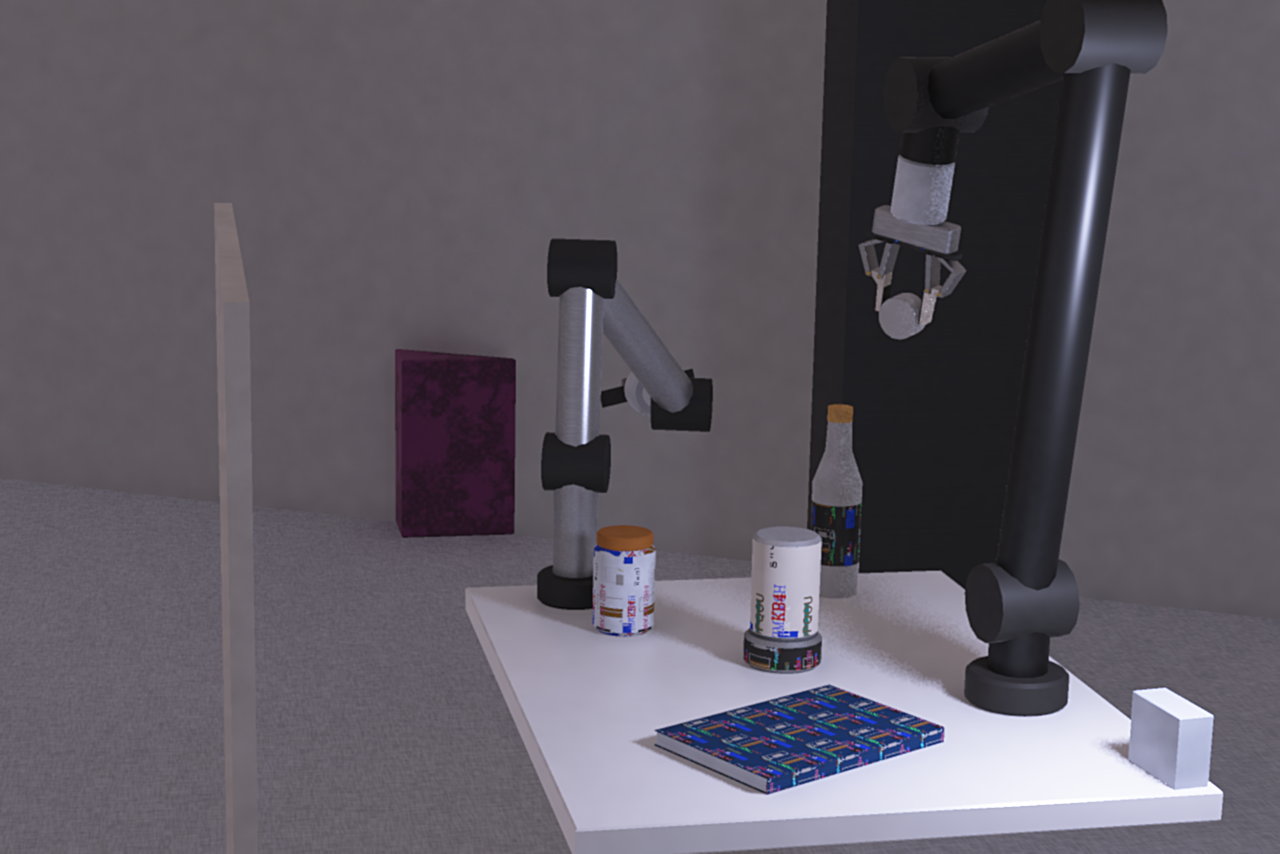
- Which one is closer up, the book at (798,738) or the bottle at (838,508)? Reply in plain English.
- Out of the book at (798,738) and the bottle at (838,508), closest to the camera is the book.
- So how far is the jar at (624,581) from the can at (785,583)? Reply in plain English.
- The jar at (624,581) and the can at (785,583) are 0.7 feet apart.
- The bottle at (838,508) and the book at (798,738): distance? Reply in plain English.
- A straight line from the bottle at (838,508) to the book at (798,738) would be 1.8 feet long.
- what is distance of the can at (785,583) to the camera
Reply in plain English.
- From where the picture was taken, the can at (785,583) is about 7.4 feet away.
